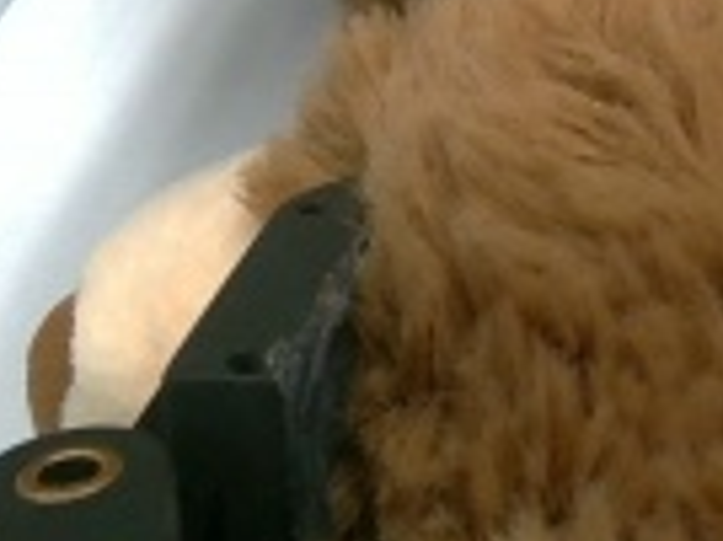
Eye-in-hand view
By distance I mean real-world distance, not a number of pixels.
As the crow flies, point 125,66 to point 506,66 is 176 millimetres.
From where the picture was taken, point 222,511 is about 77 millimetres away.
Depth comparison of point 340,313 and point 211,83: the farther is point 211,83.
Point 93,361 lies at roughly 111 millimetres from the camera.
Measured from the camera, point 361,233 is 94 millimetres away.
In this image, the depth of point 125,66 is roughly 258 millimetres.
